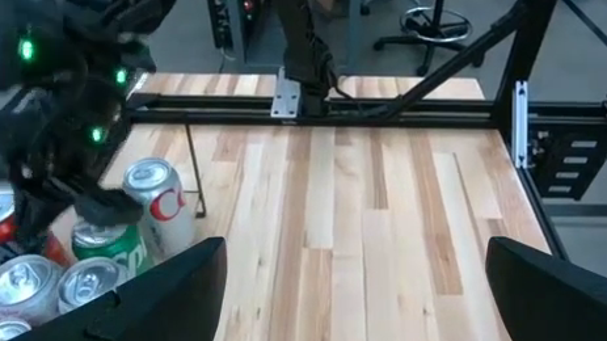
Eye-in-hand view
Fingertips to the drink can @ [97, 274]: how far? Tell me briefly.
roughly 36.1 centimeters

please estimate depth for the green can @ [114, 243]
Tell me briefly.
Depth: 42.3 centimeters.

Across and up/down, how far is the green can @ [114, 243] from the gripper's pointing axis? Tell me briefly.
Shift 21.5 centimeters left and 14.7 centimeters down.

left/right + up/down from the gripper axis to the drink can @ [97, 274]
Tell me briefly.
You'd move 21.6 centimeters left and 15.9 centimeters down.

